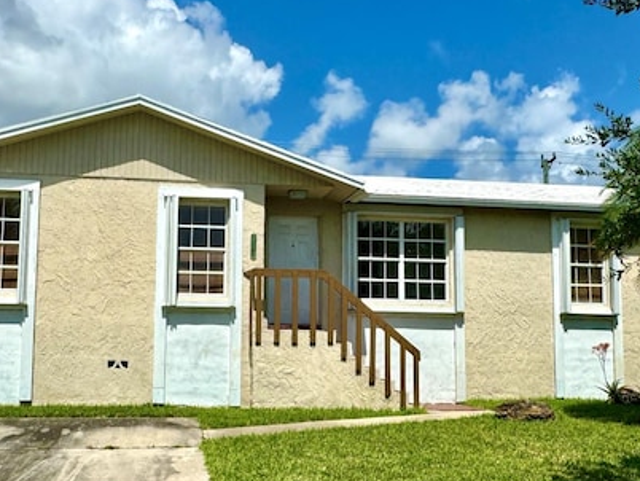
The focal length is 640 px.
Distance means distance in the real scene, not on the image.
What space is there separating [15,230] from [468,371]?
8095 mm

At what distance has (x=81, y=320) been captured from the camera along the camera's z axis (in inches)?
381

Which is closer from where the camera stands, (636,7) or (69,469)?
(636,7)

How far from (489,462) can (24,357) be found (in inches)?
272

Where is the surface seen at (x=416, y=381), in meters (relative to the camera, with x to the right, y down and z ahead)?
(1.49, 2.20, 9.98)

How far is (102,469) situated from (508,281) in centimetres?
827

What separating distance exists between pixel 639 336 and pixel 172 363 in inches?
337

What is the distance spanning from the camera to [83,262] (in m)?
9.79

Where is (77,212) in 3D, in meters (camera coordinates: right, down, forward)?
(-3.85, -0.44, 9.89)

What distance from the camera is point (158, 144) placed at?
10278 millimetres

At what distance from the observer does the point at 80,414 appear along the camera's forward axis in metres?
8.87

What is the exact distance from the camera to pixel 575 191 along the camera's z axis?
12.7 metres

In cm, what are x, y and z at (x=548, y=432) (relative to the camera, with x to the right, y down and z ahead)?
(284, 240, 806)

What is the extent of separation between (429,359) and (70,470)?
7110mm

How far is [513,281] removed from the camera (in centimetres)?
1191

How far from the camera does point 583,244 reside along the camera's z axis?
12.5 m

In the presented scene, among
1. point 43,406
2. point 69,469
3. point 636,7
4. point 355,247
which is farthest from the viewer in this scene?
point 355,247

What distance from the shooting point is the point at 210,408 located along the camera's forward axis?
961 centimetres

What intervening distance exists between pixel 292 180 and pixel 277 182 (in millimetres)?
241

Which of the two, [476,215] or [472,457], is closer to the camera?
[472,457]

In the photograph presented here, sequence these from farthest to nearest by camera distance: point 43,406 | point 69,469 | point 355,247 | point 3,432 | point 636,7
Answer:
1. point 355,247
2. point 43,406
3. point 3,432
4. point 69,469
5. point 636,7

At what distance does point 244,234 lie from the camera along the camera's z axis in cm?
1024

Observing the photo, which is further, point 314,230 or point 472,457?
point 314,230
